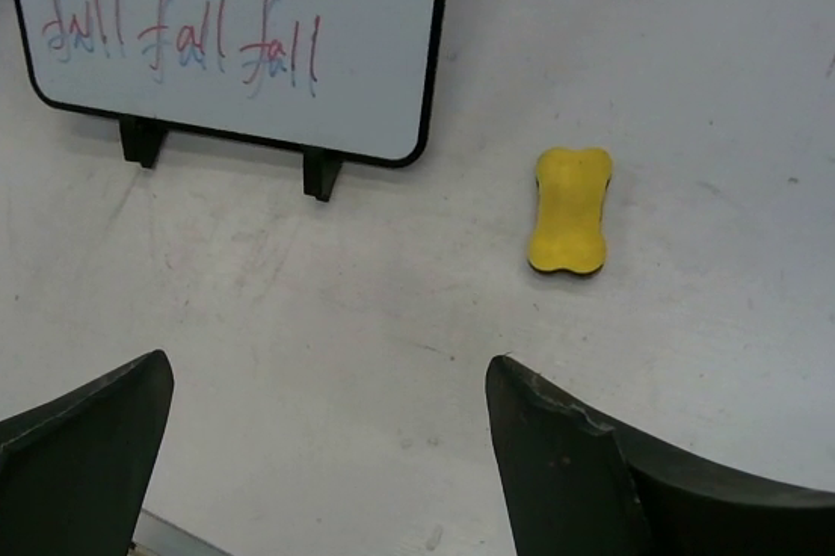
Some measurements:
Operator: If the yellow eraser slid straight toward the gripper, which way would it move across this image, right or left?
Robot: left
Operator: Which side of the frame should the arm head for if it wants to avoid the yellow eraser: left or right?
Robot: left
